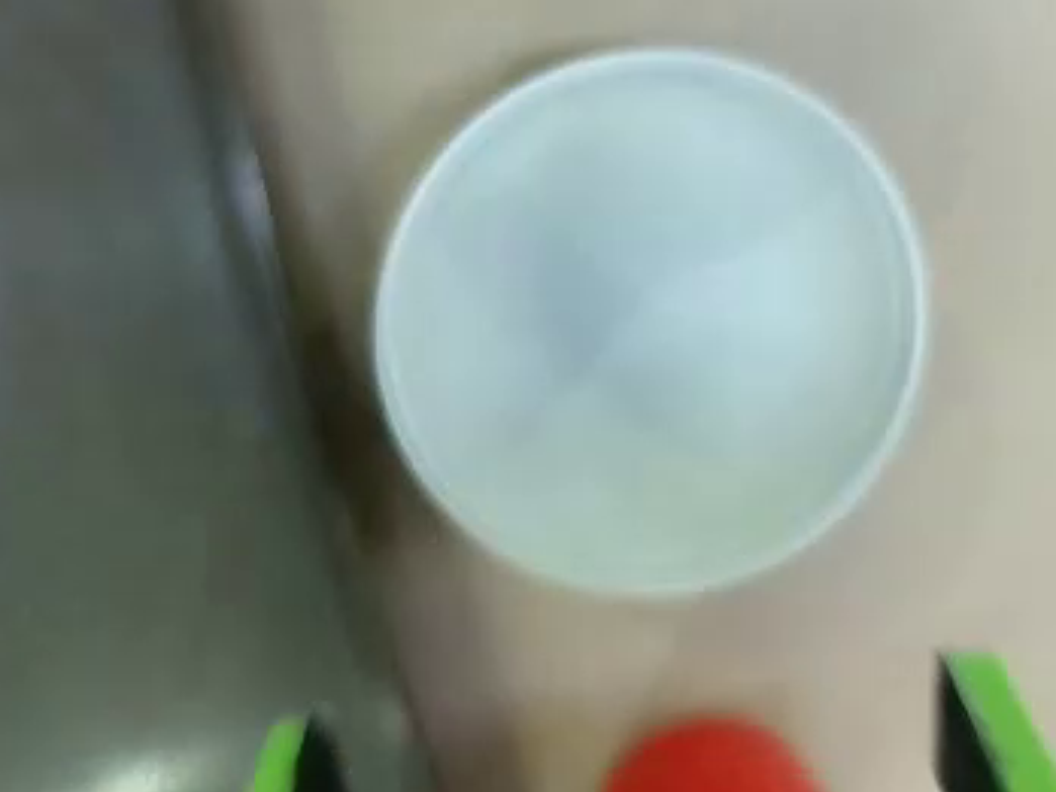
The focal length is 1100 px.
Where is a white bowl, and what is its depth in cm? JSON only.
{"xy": [650, 311], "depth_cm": 26.6}
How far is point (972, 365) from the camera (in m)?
0.274
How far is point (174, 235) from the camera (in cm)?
25.3
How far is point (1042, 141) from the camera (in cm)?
26.3
